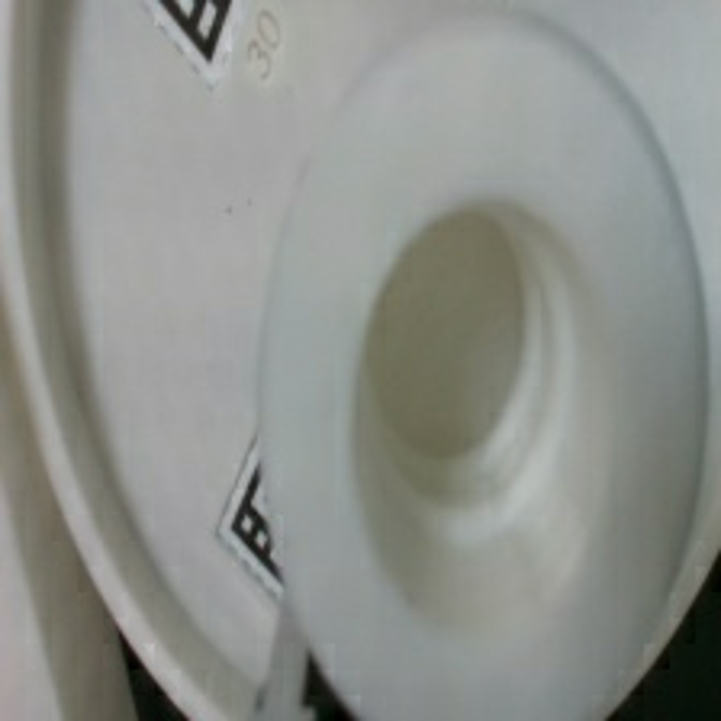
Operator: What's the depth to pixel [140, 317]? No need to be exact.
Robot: ~11 cm
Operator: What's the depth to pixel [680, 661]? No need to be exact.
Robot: ~16 cm
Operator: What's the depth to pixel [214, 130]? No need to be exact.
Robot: ~11 cm
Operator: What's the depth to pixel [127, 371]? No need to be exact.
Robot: ~11 cm
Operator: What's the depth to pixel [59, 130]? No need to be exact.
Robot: ~11 cm
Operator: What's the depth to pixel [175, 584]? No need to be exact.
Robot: ~12 cm
